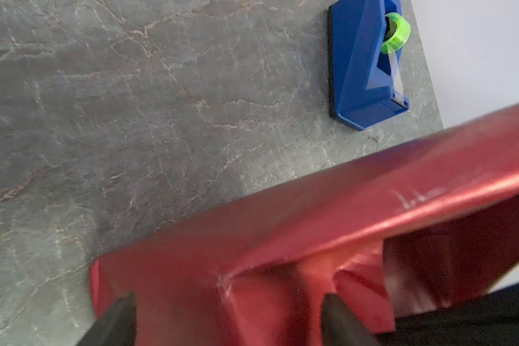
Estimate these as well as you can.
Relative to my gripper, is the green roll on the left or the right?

right

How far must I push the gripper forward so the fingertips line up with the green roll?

29.6 cm

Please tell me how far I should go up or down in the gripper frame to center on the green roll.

2.9 cm up

